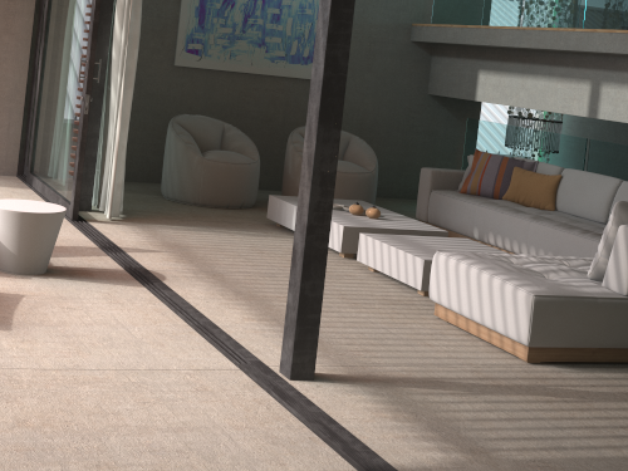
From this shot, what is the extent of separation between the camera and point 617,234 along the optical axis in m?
6.28

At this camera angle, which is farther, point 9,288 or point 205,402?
point 9,288

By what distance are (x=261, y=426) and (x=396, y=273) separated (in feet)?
10.5

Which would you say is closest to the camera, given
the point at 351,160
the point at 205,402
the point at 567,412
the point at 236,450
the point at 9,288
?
the point at 236,450

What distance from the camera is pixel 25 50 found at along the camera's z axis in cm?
1062

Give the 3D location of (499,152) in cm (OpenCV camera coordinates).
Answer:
(199, -91, 1224)

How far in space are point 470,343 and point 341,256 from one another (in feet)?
7.57

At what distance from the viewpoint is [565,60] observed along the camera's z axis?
10.4m

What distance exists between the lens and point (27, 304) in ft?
19.6

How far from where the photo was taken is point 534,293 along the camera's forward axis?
6005 millimetres

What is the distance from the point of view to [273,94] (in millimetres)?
11812

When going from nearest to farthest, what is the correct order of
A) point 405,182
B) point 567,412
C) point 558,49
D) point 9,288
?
point 567,412
point 9,288
point 558,49
point 405,182

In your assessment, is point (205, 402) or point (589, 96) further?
point (589, 96)

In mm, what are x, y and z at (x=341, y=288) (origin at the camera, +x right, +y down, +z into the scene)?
(168, 330, 7378)

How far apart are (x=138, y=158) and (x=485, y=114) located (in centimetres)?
424

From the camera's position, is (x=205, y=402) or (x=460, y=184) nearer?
(x=205, y=402)

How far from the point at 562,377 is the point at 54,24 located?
19.2ft

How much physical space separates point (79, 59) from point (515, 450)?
537cm

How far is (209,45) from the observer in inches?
448

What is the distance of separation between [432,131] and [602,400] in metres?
7.38

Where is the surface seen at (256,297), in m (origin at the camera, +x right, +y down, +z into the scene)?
(-0.35, 0.36, 6.80)

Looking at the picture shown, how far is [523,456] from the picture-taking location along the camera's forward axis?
15.2 ft

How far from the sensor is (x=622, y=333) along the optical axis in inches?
245
